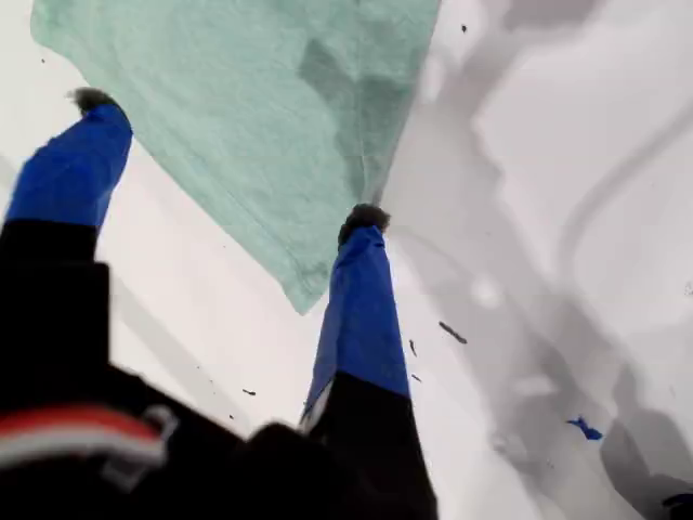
Prompt: If I drew a straight line from the spot at pixel (591,249) to the bare white table near (563,239), how long would it be?
Response: ~1.1 centimetres.

Prompt: If I'm looking through this camera, how far away is the bare white table near (563,239)?
Response: ~21.5 centimetres.

Prompt: From the viewpoint of this shot, is the spot at pixel (441,237) under 40 centimetres away? (Y/N)
Response: Y.

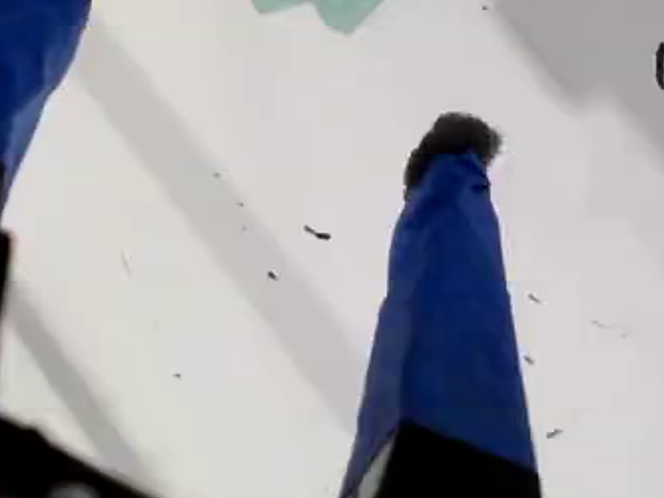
Prompt: If I drew a straight line from the spot at pixel (306,104) to the spot at pixel (308,387), how long would it be?
Response: ~10.1 centimetres.

Prompt: If I'm looking through this camera, how far away is the spot at pixel (284,52)?
Response: ~28.3 centimetres.

Prompt: From the viewpoint of this shot, is the spot at pixel (124,287) under 20 centimetres away? (Y/N)
Response: N.

